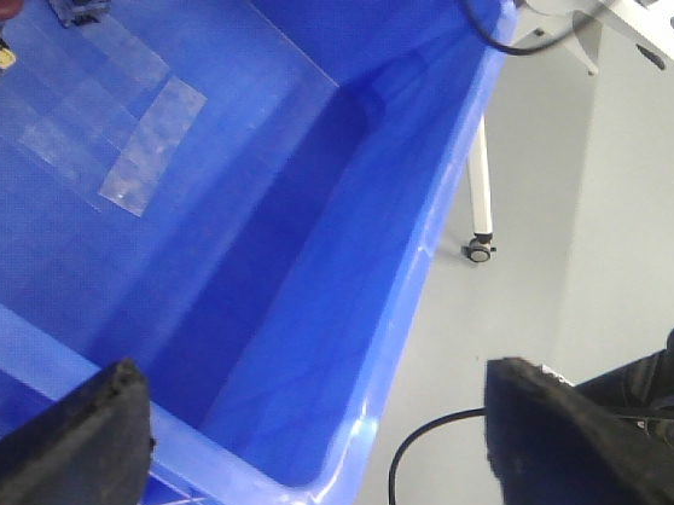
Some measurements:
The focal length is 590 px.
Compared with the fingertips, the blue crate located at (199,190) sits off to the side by 3.1 in to the left.
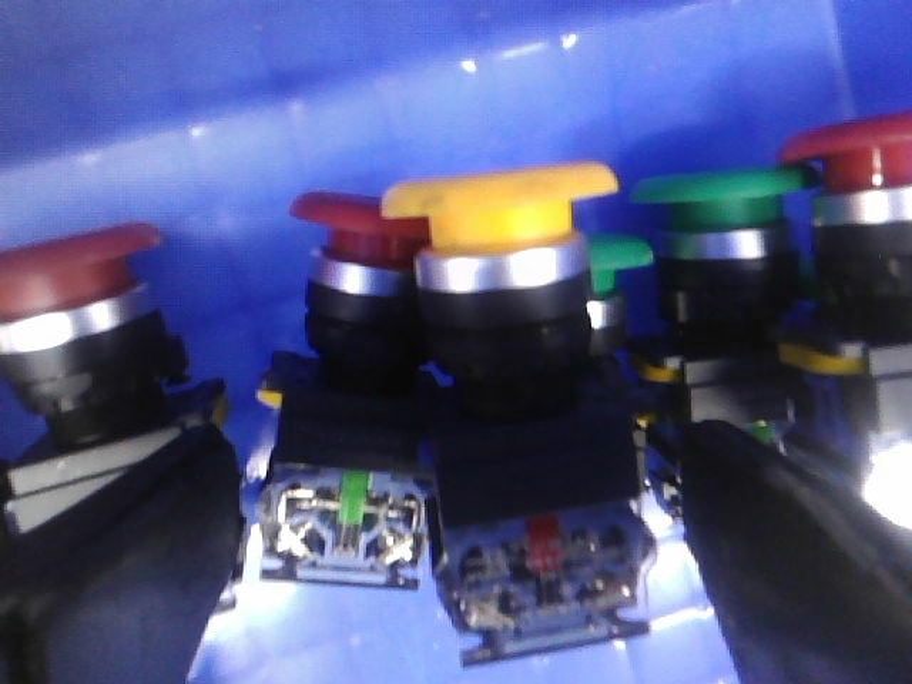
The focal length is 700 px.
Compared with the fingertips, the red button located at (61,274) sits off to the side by 2.7 in to the left.
